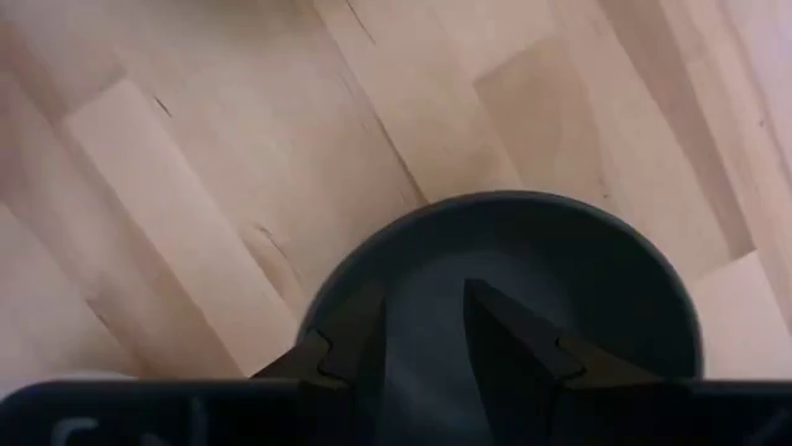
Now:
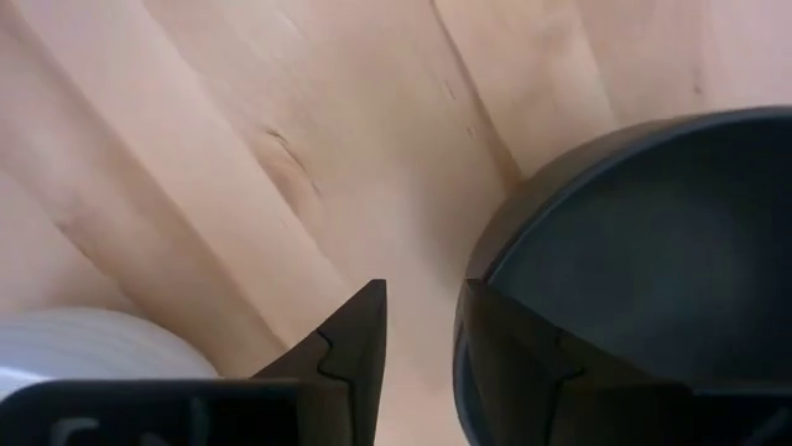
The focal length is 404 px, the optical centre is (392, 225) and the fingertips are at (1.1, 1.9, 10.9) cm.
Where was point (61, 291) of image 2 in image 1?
[79, 351]
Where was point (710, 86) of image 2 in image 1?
[613, 193]
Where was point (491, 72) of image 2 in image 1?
[434, 182]
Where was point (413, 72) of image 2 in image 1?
[373, 184]
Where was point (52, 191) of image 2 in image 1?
[86, 274]
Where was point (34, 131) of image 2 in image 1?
[76, 226]
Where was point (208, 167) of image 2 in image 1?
[209, 255]
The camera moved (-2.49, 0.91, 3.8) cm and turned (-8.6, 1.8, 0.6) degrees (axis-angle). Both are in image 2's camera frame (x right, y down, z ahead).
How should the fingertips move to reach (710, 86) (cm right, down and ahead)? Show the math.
Same point in image 1: (613, 193)
Lens distortion: small
Corrected for the turn = (613, 193) rotated by (8.6, -1.8, -0.6) degrees = (601, 130)
Parallax in x = 601 - 710 = -109 px
Pixels from centre = 601 - 392 = 209 px
Depth = (focal length * move right - pixels from centre * move ahead) / parallax = (404 * (-2.49) - 209 * 3.8) / (-109) = (-1005.96 - 794.2) / (-109) = -1800.16 / (-109) = 16.5 cm
Right of the camera ≈ 13.2 cm
Down from the camera ≈ -5.8 cm
From the fingertips = (right, down, depth) - fingertips = (13.2, -5.8, 16.5) - (1.1, 1.9, 10.9) = (12.1, -7.7, 5.6) cm
Would the fingertips close on that exact spot? no
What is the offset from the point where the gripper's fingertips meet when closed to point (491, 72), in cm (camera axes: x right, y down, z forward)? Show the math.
Same point in image 1: (434, 182)
Lens distortion: small
Corrected for the turn = (434, 182) rotated by (8.6, -1.8, -0.6) degrees = (421, 119)
Parallax in x = 421 - 491 = -70 px
Pixels from centre = 421 - 392 = 29 px
Depth = (focal length * move right - pixels from centre * move ahead) / parallax = (404 * (-2.49) - 29 * 3.8) / (-70) = (-1005.96 - 110.2) / (-70) = -1116.16 / (-70) = 15.9 cm
Right of the camera = (x - centre x) * depth / focal length = (491 - 392) * 15.9 / 404 = 3.9 cm
Down from the camera = (y - centre y) * depth / focal length = (72 - 225) * 15.9 / 404 = -6.0 cm
From the fingertips = (right, down, depth) - fingertips = (3.9, -6.0, 15.9) - (1.1, 1.9, 10.9) = (2.8, -7.9, 5.0) cm
Would the fingertips close on that exact spot? no
